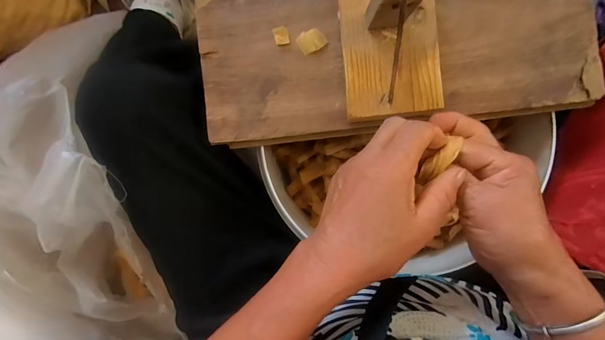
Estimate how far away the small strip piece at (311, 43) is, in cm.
35.4
